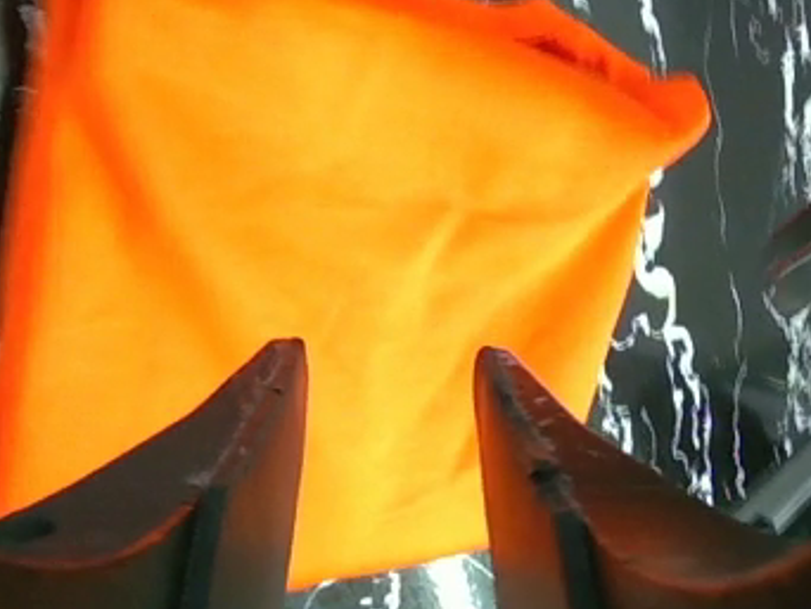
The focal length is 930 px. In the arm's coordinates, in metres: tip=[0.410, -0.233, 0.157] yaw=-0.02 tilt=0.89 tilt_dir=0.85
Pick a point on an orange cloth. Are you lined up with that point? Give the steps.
Orange cloth: pixel (285, 140)
Going straight down, the gripper lands at: (136, 251)
Offset right in the image ≈ 0.040 m
Offset up in the image ≈ 0.025 m
Image right, in the arm's axes = (cos(yaw), sin(yaw)) = (cos(-0.02), sin(-0.02)) = (1.000, -0.020)
Image up, in the arm's axes = (-sin(yaw), cos(yaw)) = (0.020, 1.000)
Move = offset right × image right + offset up × image up = 0.040 × (1.000, -0.020) + 0.025 × (0.020, 1.000) = (0.041, 0.024) m
Goal = tip + move = (0.410, -0.233) + (0.041, 0.024) = (0.451, -0.209) m
Length of the move = √(0.041² + 0.024²) = 0.048 m
Lined up (within 0.02 m)? 0.048 ≥ 0.02, so no
